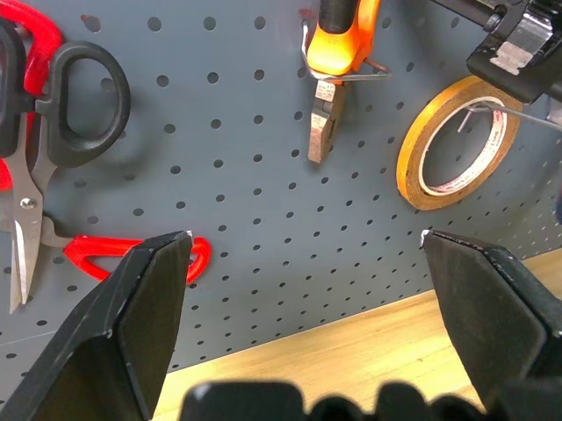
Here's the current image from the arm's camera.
measured depth of pixel column 36, row 228: 17.2 cm
depth at pixel column 164, row 374: 8.1 cm
farther one between pixel column 133, row 281 and pixel column 55, row 24: Pixel column 55, row 24
depth at pixel column 355, row 67: 16.4 cm
pixel column 512, row 286 range from camera: 7.0 cm
